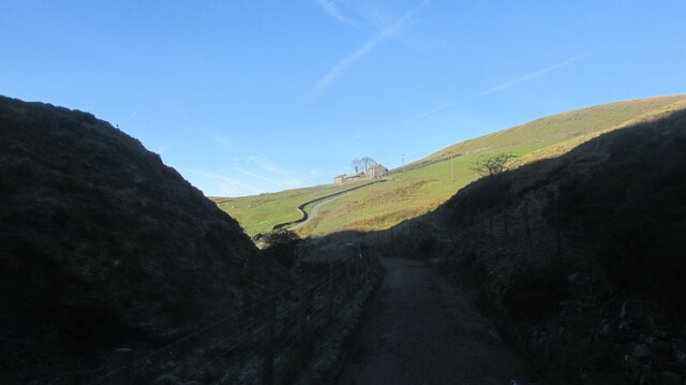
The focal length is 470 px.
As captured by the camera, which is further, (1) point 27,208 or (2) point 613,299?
(1) point 27,208

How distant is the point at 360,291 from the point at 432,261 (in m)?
13.9

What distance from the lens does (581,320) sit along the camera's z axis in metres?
9.34

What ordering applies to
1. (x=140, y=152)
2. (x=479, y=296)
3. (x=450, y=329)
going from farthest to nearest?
(x=140, y=152)
(x=479, y=296)
(x=450, y=329)

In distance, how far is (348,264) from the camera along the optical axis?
17.1 metres

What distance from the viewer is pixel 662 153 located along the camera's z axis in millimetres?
15680

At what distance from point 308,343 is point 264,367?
3.09 m

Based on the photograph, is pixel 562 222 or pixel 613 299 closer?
pixel 613 299

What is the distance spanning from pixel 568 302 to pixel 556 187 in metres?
16.3

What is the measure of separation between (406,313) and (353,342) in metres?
3.46

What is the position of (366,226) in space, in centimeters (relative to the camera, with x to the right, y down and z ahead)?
(295, 439, 5978)

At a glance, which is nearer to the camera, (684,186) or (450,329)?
(684,186)

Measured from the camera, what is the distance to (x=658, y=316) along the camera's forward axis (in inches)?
294

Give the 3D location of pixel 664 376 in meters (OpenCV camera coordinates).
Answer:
(4.46, 2.56, 6.49)

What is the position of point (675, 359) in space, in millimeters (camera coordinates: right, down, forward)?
(4713, 2368, 6609)

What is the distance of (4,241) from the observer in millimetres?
10969

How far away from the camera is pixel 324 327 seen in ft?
39.7

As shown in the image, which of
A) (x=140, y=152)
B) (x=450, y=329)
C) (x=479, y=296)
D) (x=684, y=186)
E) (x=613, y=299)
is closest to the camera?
(x=613, y=299)

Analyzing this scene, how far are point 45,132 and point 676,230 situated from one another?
63.5ft

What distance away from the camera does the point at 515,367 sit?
974 centimetres

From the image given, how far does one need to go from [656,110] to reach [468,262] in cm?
2821

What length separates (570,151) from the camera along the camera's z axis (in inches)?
1316

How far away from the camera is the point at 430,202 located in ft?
208
